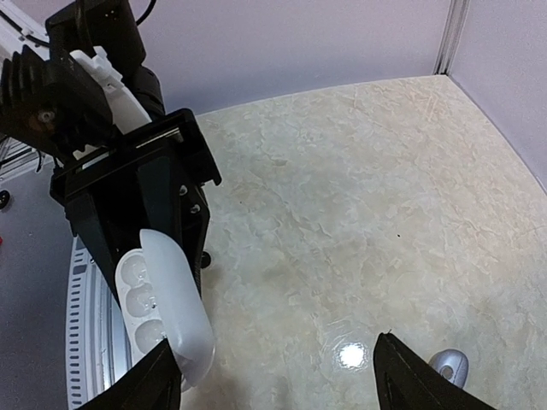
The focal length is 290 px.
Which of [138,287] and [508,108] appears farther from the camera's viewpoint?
[508,108]

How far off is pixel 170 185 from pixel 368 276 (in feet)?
0.950

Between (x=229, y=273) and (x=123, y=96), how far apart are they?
278mm

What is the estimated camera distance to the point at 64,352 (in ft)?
1.006

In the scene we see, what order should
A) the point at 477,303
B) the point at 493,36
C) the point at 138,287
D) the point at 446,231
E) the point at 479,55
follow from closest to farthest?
the point at 138,287, the point at 477,303, the point at 446,231, the point at 493,36, the point at 479,55

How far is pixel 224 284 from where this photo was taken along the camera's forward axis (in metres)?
0.359

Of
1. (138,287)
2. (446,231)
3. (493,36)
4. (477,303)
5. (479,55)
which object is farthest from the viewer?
(479,55)

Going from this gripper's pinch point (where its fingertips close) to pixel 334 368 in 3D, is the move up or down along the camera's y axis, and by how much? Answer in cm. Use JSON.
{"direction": "down", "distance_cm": 13.3}

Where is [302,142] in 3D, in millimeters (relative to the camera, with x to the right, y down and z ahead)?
(46, -104, 483)

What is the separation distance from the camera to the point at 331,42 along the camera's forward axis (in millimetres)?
537

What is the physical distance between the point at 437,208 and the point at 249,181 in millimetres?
289

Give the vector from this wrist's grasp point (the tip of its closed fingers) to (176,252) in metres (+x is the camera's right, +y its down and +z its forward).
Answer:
(-0.042, -0.032, 0.024)

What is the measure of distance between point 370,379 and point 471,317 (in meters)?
0.155

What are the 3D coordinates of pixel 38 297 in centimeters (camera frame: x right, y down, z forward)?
(-39.0, 15.5, 35.6)

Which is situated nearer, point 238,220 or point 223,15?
point 238,220

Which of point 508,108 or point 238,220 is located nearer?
point 238,220

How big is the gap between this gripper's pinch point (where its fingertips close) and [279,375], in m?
0.243

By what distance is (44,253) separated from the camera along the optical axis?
0.402 m

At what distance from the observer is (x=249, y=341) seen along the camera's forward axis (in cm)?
31.6

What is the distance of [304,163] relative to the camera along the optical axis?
0.456 metres

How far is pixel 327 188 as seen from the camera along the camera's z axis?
42.6 cm

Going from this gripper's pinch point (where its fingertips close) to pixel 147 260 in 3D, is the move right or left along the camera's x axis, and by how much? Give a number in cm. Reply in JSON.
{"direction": "left", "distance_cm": 5.5}

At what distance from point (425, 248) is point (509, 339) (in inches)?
7.18

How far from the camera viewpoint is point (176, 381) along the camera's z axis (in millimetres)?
85

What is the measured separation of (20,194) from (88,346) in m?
0.429

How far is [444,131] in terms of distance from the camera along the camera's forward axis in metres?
0.476

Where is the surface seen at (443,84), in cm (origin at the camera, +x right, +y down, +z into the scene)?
(39.3, -27.9, 56.2)
